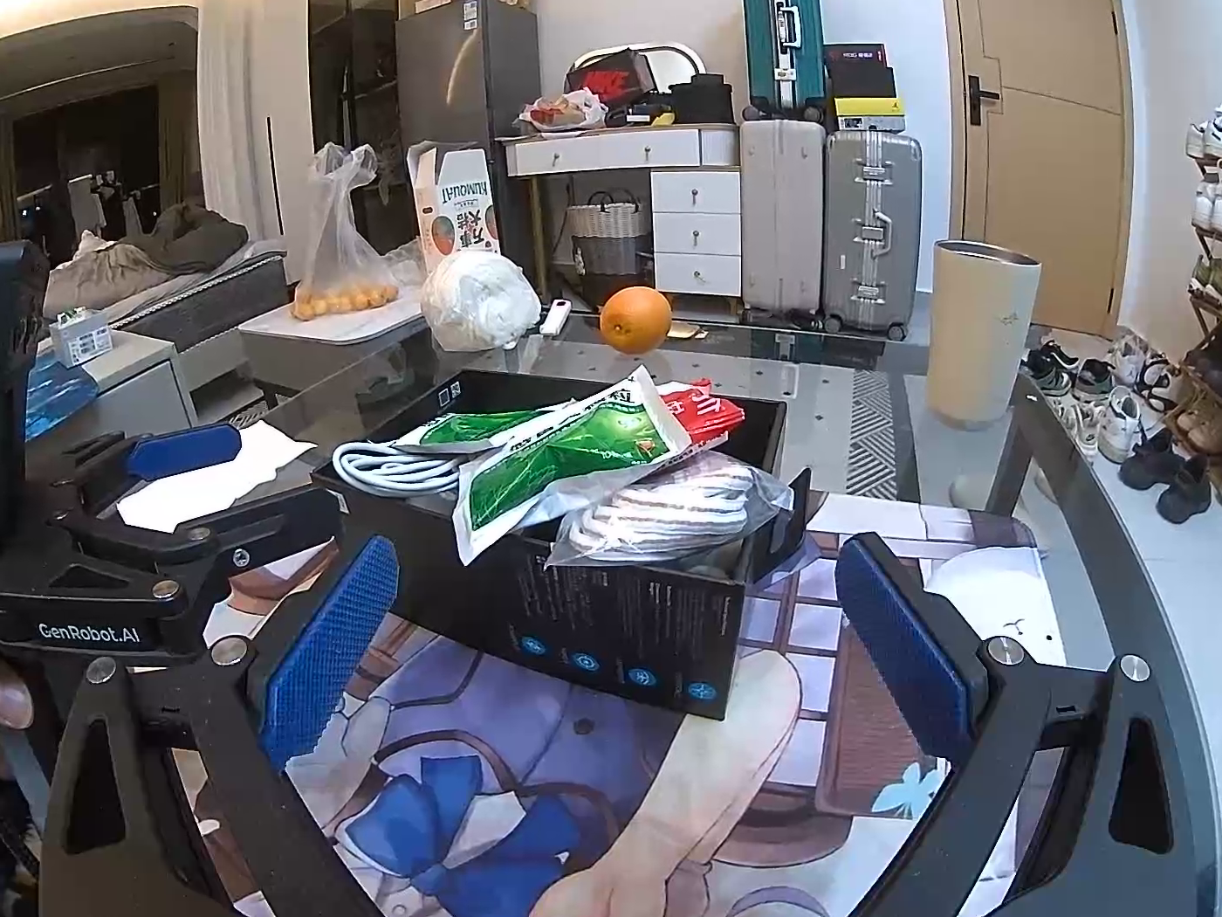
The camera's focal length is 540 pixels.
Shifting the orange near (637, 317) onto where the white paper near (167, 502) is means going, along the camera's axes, 36.2 cm to the left, 15.1 cm down and 18.7 cm back.
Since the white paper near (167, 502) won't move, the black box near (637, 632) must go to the left in the image to meet it.
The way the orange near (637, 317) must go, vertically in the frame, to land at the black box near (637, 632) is down.
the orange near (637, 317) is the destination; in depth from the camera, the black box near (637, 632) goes farther
